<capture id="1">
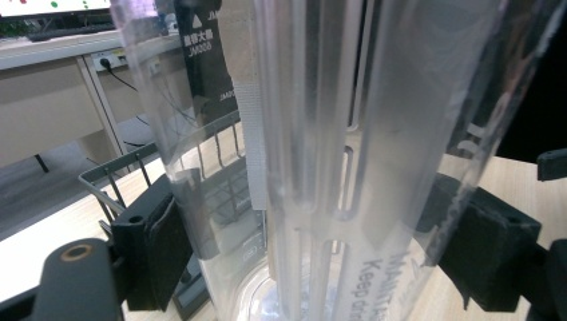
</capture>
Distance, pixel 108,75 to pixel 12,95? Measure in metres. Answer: 0.37
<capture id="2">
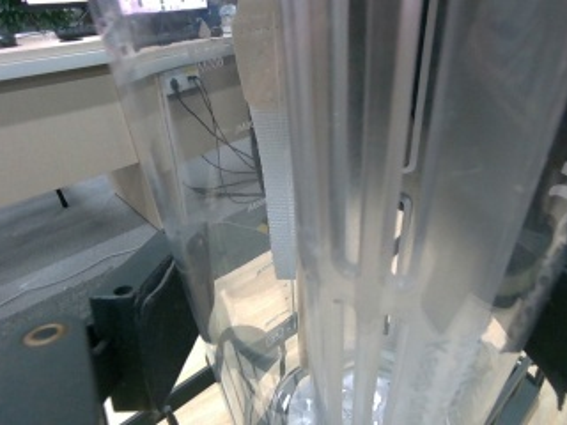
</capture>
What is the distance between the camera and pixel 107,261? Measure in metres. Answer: 1.53
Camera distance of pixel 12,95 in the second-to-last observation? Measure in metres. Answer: 1.16
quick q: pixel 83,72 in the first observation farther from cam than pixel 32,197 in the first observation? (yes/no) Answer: No
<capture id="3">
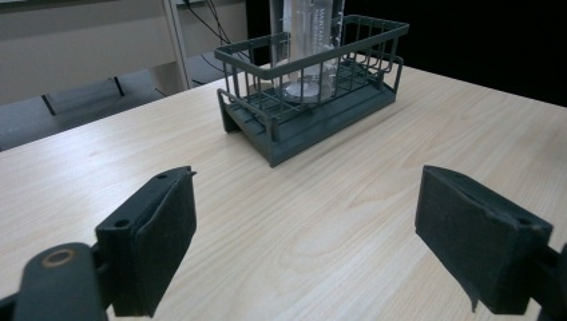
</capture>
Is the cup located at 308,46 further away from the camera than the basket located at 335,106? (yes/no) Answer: No
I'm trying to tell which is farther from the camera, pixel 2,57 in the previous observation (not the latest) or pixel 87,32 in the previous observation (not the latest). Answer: pixel 87,32 in the previous observation (not the latest)
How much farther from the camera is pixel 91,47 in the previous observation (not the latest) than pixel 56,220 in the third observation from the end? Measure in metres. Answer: 0.93
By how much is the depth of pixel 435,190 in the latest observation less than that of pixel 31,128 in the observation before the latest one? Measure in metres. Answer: 1.17
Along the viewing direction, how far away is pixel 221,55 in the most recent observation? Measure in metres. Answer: 0.29
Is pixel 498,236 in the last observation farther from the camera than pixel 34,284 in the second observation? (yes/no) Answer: No
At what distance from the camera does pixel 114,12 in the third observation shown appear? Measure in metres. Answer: 1.32
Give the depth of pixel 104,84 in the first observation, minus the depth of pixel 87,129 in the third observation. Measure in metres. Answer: 1.02
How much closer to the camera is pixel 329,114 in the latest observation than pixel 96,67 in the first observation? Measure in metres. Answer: 0.99
